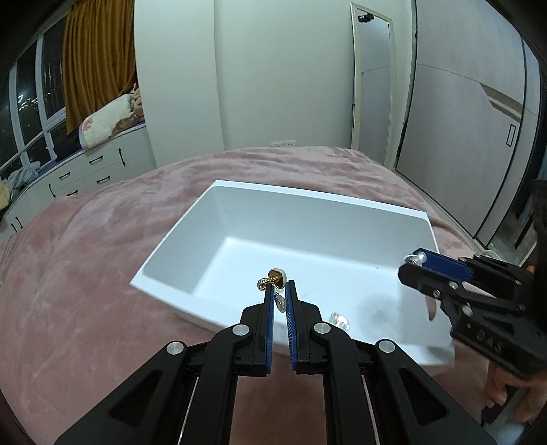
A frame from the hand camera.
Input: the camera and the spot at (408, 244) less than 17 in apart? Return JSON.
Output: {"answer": true}
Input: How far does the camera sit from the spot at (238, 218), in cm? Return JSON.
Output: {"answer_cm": 30.0}
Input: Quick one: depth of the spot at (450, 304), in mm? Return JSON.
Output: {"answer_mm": 90}
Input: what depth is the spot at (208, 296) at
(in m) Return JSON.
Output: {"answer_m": 0.261}
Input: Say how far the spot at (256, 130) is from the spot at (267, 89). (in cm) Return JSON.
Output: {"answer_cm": 25.0}
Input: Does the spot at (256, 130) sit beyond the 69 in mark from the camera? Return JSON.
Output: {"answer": false}
